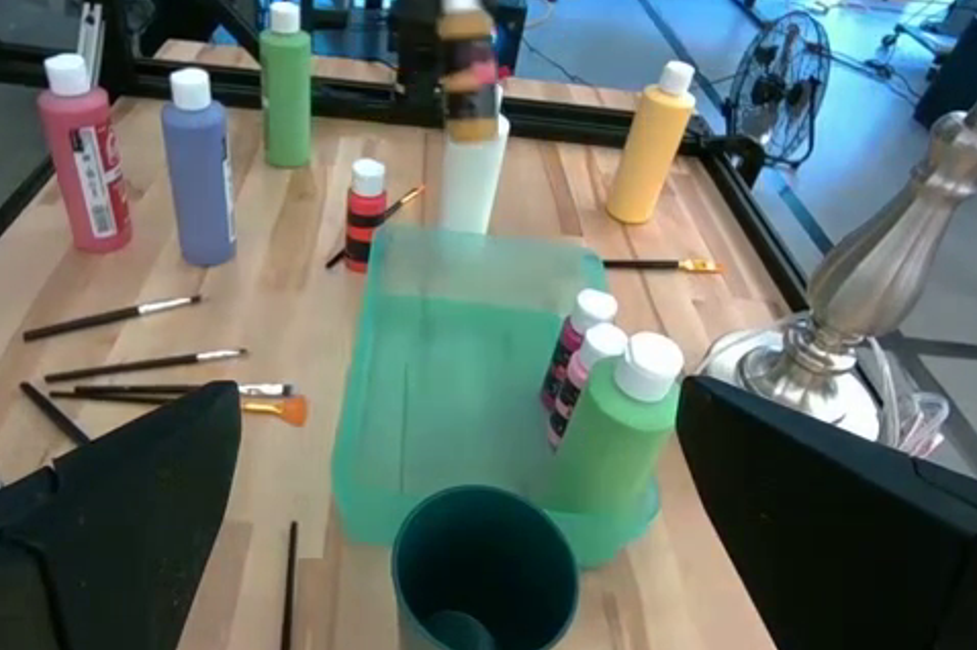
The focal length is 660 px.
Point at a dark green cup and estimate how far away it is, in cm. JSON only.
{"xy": [483, 567], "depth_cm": 34.4}
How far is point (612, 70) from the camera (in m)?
3.23
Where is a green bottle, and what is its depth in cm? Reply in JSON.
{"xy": [283, 41], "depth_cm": 62.6}
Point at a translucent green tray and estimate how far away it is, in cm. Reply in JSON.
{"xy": [469, 295], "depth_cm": 57.8}
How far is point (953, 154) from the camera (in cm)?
35.3
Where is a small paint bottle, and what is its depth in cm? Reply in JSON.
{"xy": [364, 215], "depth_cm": 55.5}
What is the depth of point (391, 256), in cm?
55.9
